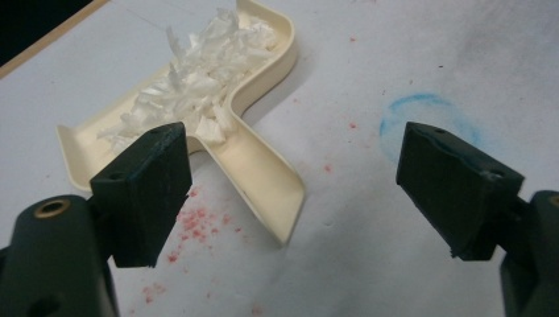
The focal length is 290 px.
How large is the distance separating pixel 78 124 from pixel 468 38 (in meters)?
0.29

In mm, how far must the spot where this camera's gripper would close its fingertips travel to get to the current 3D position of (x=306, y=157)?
52

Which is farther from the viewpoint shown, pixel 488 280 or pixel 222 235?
pixel 222 235

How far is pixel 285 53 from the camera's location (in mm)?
180

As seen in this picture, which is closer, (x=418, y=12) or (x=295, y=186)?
(x=295, y=186)

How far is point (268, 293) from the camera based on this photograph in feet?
0.42

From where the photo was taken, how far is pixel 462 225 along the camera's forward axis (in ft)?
0.25

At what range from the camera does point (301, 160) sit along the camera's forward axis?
15.9 cm

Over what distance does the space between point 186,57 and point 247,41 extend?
40 mm

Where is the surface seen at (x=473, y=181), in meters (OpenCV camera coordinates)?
(0.049, 0.006, 0.071)

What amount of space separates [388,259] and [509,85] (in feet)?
0.36

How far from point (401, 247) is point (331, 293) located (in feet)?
0.12

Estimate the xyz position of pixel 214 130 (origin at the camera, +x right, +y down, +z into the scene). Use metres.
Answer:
(-0.040, -0.017, 0.174)

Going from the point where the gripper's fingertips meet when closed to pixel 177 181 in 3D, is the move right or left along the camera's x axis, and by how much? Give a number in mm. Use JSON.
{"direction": "left", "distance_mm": 38}

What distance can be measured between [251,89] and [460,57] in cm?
12.4

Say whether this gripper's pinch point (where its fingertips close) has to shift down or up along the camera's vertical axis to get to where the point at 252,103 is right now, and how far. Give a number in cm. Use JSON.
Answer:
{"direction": "up", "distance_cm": 3.2}

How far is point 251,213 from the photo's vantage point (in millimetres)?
151

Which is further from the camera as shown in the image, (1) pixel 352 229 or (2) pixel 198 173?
(2) pixel 198 173

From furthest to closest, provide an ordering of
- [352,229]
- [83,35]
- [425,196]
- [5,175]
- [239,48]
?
1. [83,35]
2. [5,175]
3. [239,48]
4. [352,229]
5. [425,196]

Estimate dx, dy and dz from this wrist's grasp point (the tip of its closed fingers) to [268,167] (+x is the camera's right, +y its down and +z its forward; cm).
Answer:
(-1.1, 0.9, 5.5)

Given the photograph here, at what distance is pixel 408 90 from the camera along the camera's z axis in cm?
16.3

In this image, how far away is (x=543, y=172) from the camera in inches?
4.81

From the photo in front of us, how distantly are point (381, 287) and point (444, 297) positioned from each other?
2.3 centimetres

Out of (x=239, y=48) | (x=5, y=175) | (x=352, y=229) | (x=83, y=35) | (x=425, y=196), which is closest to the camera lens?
(x=425, y=196)

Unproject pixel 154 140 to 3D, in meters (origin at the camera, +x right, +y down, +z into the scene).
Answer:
(-0.038, -0.006, 0.088)

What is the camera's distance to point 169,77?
0.586ft

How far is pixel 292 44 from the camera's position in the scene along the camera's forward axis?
182mm
